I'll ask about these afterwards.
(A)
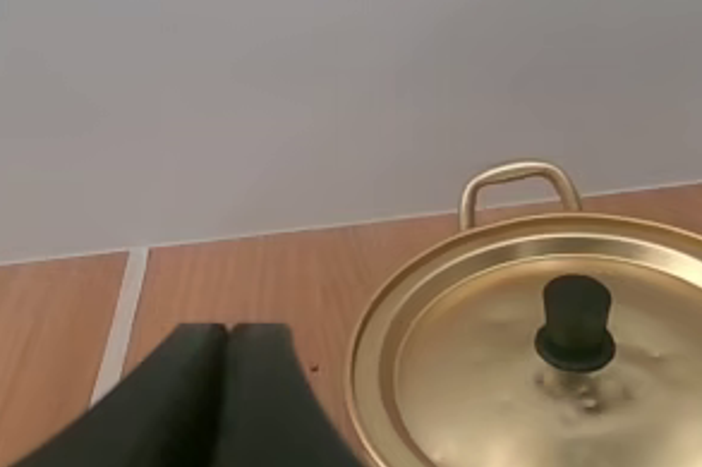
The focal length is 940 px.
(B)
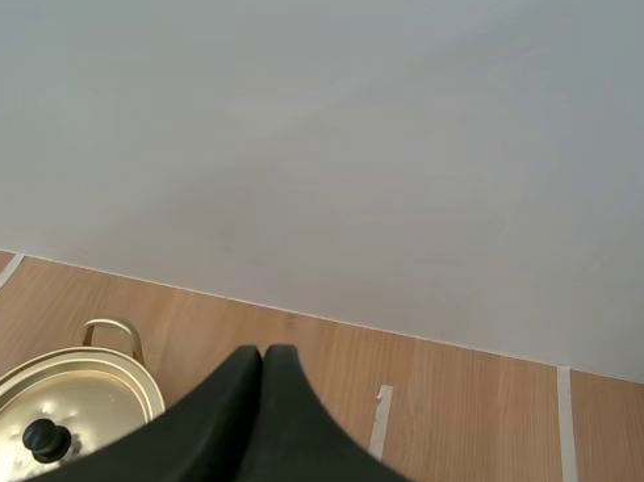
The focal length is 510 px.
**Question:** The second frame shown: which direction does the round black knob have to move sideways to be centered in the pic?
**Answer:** right

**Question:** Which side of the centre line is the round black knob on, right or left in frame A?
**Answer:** right

